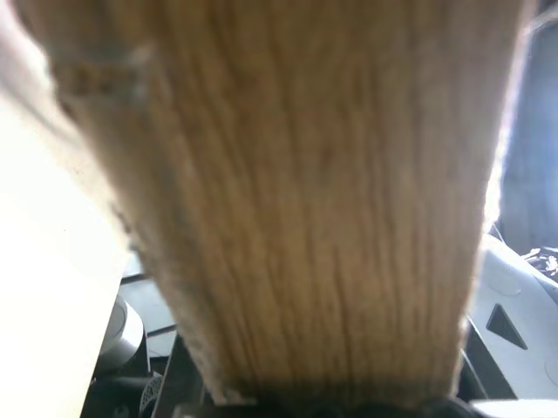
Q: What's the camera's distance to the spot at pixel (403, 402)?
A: 6.1 cm
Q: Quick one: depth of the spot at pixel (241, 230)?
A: 4.4 cm
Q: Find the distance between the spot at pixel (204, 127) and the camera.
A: 3.8 cm
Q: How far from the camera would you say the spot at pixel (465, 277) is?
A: 4.9 cm
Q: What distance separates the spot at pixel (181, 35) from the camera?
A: 3.4 cm
